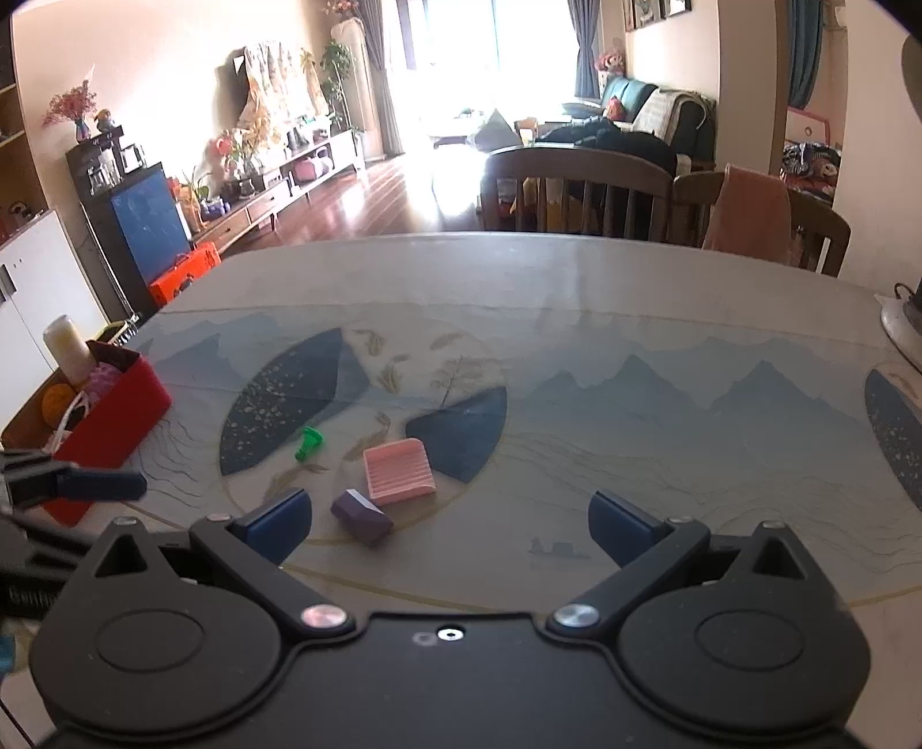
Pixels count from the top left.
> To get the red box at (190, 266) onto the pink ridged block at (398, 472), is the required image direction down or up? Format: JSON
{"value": "down"}
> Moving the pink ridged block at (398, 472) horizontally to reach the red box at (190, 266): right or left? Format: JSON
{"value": "left"}
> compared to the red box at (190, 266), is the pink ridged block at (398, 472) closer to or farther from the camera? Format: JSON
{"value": "closer"}
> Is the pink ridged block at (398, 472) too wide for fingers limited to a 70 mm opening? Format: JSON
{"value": false}
